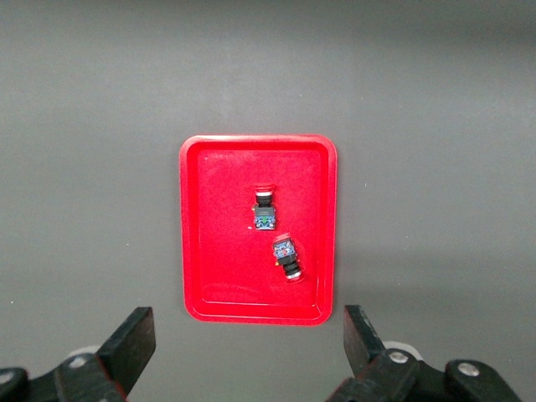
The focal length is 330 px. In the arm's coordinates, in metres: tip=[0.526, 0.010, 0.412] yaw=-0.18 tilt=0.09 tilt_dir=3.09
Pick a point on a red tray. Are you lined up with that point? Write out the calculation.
Red tray: pixel (193, 252)
Spot straight below the gripper: (286, 216)
Offset right in the picture ≈ -0.168 m
Offset up in the picture ≈ -0.065 m
Picture right, in the arm's axes = (cos(yaw), sin(yaw)) = (cos(-0.18), sin(-0.18)) = (0.984, -0.179)
Picture up, in the arm's axes = (-sin(yaw), cos(yaw)) = (0.179, 0.984)
Move = offset right * picture right + offset up * picture up = -0.168 * (0.984, -0.179) + (-0.065) * (0.179, 0.984) = (-0.177, -0.034) m
Goal = tip + move = (0.526, 0.010) + (-0.177, -0.034) = (0.349, -0.024) m
Length of the move = sqrt((-0.177)^2 + (-0.034)^2) = 0.180 m
Lined up (within 0.02 m)? 0.180 >= 0.02, so no
